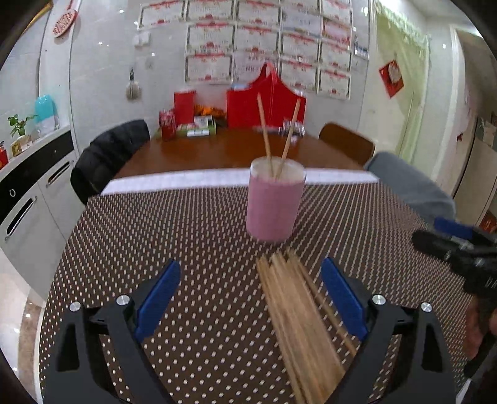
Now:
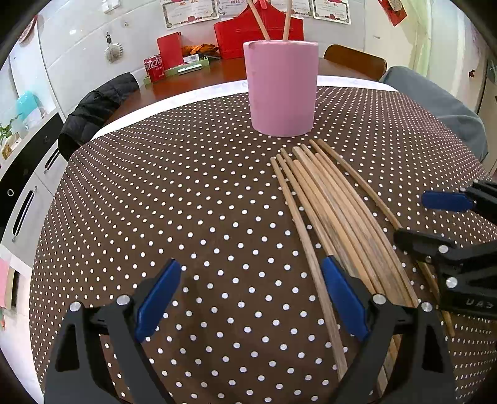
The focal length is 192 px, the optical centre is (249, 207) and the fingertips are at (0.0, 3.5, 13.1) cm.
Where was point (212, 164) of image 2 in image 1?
[212, 257]
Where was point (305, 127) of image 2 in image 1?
[285, 236]
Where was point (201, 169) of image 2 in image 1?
[205, 259]
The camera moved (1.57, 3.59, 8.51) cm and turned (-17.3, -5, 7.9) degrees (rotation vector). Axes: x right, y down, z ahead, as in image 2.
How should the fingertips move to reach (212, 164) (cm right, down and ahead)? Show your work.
Same point in image 1: (212, 257)
Lens distortion: too large to triangulate
Depth ≈ 17.8 cm
Right of the camera ≈ -3.6 cm
Down from the camera ≈ -4.1 cm
Offset = (right, down, depth) − fingertips = (-3.6, -4.1, 17.8) − (0.0, 3.5, 13.1) = (-3.6, -7.6, 4.7) cm
Is that point where the fingertips would close? no
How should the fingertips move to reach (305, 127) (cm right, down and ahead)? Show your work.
Same point in image 1: (285, 236)
Lens distortion: too large to triangulate
Depth ≈ 19.3 cm
Right of the camera ≈ 6.2 cm
Down from the camera ≈ -8.8 cm
Offset = (right, down, depth) − fingertips = (6.2, -8.8, 19.3) − (0.0, 3.5, 13.1) = (6.2, -12.3, 6.2) cm
Is that point where the fingertips would close? no
